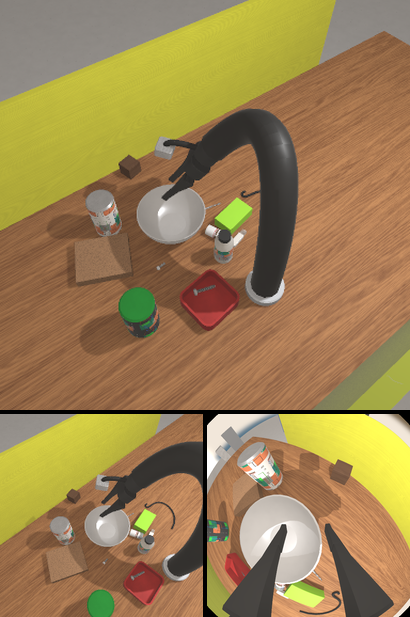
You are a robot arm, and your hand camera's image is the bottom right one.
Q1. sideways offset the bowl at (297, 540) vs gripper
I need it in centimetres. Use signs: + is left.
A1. 2.0

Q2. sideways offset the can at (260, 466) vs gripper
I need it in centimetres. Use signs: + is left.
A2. 8.2

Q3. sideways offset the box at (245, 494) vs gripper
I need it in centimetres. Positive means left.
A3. 17.3

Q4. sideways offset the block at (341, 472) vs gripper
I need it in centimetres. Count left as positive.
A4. -8.1

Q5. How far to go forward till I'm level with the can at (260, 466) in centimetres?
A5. 4.7

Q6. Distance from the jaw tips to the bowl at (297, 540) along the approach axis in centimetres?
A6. 3.7

